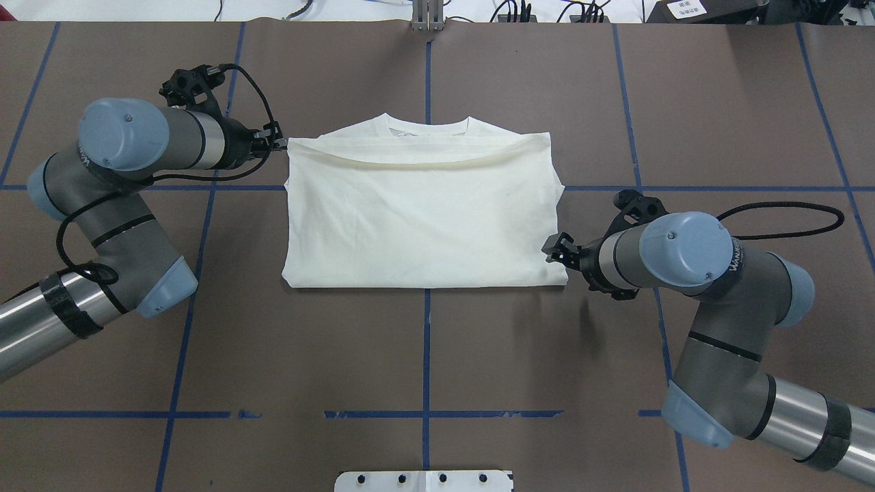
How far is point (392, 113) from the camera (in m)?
0.956
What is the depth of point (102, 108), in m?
0.491
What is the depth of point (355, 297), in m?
0.824
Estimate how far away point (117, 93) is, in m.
0.969
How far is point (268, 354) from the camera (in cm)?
78.9
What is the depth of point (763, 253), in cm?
51.7
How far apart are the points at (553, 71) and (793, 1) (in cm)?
67.3
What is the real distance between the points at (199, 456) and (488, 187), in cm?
65.0
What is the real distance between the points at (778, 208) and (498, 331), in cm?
57.8
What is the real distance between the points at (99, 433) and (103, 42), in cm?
79.6
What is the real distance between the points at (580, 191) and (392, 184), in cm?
35.2
